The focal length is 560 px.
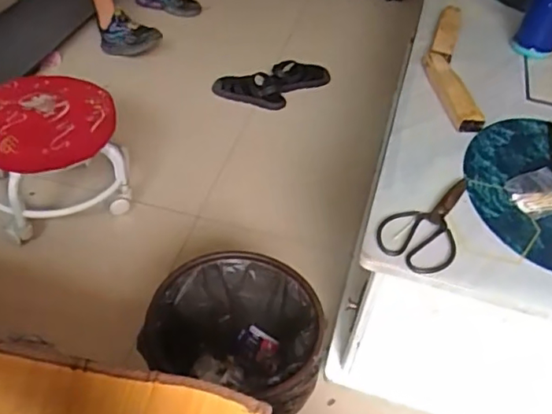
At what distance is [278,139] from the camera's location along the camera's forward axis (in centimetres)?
164.1

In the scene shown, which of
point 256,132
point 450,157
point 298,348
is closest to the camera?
point 298,348

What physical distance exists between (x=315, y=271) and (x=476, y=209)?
1.468ft

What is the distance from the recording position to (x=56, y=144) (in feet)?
3.463

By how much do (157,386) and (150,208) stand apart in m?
0.781

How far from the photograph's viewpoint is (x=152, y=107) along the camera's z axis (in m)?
1.627

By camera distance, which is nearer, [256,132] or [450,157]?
[450,157]

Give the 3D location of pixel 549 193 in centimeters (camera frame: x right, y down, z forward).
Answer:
(39.5, -2.0, 81.7)

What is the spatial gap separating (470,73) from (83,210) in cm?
87.0

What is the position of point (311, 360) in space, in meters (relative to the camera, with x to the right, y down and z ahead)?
(0.046, 0.198, 0.729)

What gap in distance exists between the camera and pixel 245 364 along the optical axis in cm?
95.1

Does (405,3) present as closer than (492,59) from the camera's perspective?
No

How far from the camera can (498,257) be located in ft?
2.404

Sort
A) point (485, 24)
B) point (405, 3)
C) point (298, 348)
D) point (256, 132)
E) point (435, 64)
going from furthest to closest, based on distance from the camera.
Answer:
point (405, 3) > point (256, 132) > point (485, 24) > point (435, 64) > point (298, 348)

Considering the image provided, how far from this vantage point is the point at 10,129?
107.2cm

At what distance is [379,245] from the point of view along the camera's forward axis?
0.719 metres

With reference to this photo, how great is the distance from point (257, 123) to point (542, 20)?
0.801m

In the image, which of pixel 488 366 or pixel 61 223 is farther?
pixel 61 223

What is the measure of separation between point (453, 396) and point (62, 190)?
950 mm

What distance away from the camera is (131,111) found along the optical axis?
1611 mm

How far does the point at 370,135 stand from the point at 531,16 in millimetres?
582

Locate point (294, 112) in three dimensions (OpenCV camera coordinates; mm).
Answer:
(53, -277, 1654)

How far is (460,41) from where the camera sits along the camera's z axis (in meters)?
1.187
